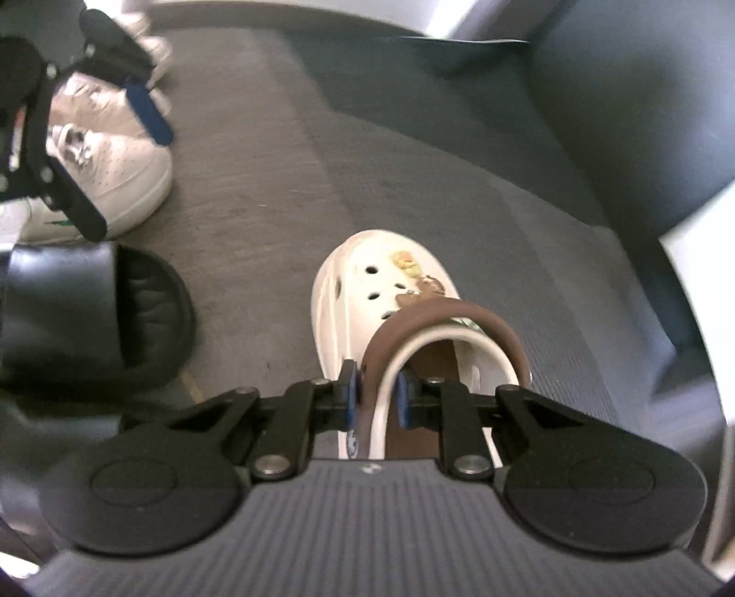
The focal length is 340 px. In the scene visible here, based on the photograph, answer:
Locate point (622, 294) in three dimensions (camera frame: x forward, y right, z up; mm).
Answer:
(599, 535, -12)

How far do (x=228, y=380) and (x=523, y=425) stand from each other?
0.785 feet

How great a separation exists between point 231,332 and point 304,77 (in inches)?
17.15

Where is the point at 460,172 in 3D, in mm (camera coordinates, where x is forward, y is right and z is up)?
(518, 138, 188)

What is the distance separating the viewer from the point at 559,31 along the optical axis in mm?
604

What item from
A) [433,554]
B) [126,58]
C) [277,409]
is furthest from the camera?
[126,58]

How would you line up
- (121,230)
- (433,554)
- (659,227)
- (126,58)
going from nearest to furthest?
(433,554), (126,58), (121,230), (659,227)

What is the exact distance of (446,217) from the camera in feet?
1.471

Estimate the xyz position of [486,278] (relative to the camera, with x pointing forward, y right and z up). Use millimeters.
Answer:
(428, 144, 13)

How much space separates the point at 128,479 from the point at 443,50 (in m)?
0.903

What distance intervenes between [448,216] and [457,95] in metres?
0.409

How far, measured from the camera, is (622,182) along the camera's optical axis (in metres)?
0.629

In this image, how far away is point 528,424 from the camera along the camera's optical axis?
0.069m

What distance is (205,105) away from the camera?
37.1 centimetres

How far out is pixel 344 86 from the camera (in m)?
0.506

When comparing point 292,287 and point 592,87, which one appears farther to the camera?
point 592,87

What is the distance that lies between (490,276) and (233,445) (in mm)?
413

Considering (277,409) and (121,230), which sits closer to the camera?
(277,409)

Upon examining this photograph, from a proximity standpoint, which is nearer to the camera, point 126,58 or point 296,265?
point 126,58

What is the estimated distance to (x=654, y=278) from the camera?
0.612 metres

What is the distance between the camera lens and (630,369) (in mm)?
504

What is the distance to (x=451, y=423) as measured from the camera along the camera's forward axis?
7.4 centimetres

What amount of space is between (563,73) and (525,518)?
0.962m
